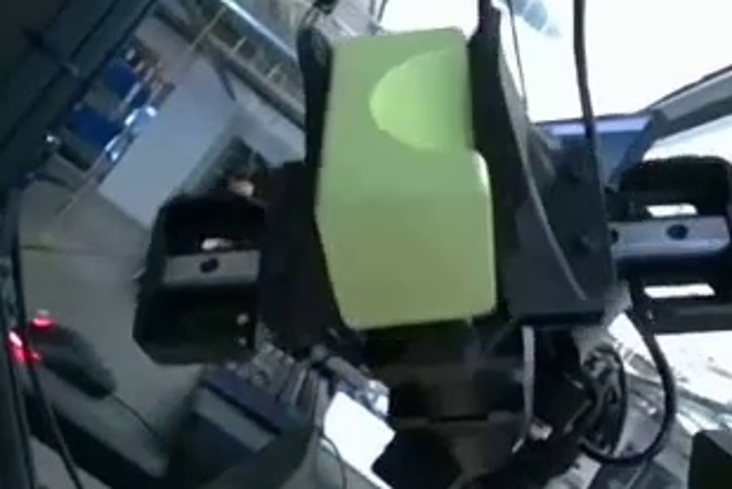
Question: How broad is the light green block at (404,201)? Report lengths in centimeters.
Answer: roughly 2.8 centimeters

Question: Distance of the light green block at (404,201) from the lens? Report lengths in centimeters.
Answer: It's 13.0 centimeters away.

